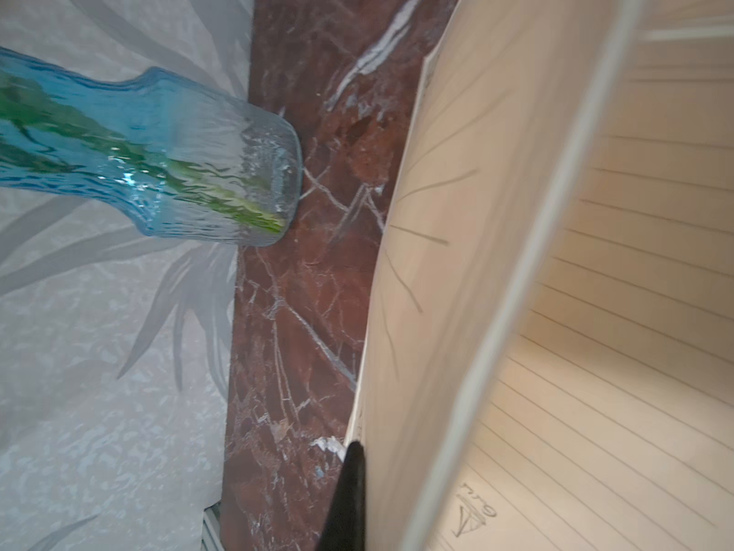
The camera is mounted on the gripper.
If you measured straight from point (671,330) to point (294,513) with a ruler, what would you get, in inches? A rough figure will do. 12 in
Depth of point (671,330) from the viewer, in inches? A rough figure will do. 4 in
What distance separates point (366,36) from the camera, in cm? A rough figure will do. 23 cm
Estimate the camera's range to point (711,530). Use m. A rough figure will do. 0.10 m
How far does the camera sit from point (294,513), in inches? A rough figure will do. 11 in
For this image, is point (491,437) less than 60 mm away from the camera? Nope
